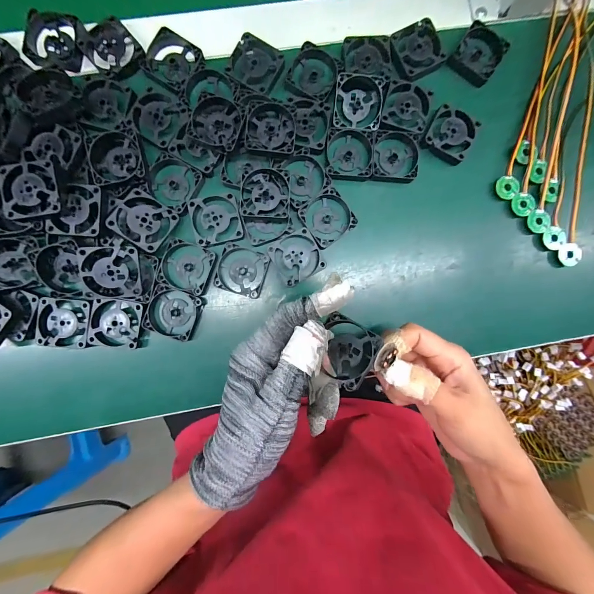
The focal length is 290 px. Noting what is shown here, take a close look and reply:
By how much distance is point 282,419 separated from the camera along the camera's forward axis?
0.17m

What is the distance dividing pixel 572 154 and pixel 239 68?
30.3 cm

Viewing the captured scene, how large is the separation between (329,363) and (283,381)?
0.04 m

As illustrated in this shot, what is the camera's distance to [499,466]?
206 millimetres

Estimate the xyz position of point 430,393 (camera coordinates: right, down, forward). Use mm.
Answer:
(89, 64, 195)

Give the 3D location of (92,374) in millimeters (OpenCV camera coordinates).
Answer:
(-177, 67, 253)

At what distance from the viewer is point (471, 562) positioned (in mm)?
212

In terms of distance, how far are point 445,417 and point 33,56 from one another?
42.4 cm

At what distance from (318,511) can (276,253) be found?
219mm

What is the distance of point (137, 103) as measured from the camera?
0.794ft

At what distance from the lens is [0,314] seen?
22.9 cm

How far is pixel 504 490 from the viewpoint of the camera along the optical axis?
223mm

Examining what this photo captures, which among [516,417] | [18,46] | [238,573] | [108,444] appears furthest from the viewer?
[108,444]

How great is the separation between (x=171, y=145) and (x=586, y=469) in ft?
3.32

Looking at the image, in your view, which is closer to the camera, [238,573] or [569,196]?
[238,573]

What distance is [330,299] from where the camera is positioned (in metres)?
0.19

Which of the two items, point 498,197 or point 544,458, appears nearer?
point 498,197

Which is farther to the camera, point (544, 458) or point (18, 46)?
point (544, 458)

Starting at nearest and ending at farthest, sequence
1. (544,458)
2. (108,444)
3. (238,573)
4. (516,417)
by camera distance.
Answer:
(238,573) < (516,417) < (544,458) < (108,444)

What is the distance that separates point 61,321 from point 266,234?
182 mm

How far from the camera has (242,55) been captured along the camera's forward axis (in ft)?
0.81

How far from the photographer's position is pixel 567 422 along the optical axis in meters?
0.54

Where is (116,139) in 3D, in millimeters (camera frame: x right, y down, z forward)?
(-147, -128, 238)
